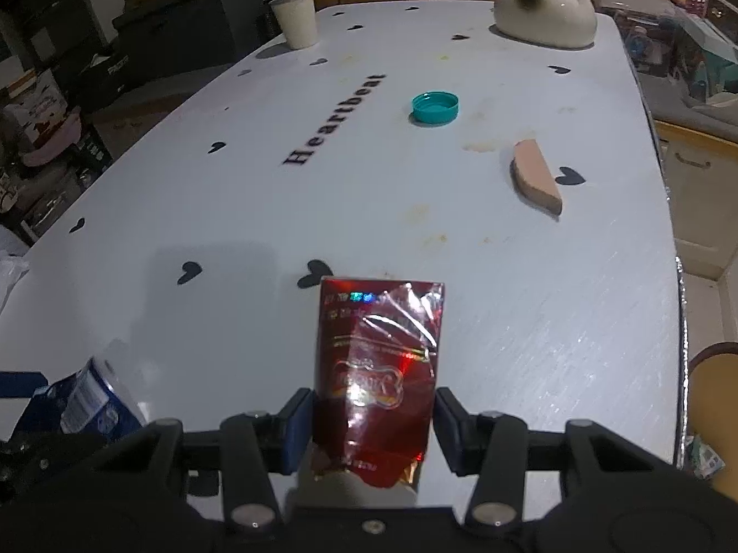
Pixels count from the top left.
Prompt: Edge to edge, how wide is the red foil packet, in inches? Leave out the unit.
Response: 1.5

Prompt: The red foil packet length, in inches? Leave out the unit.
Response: 2.7

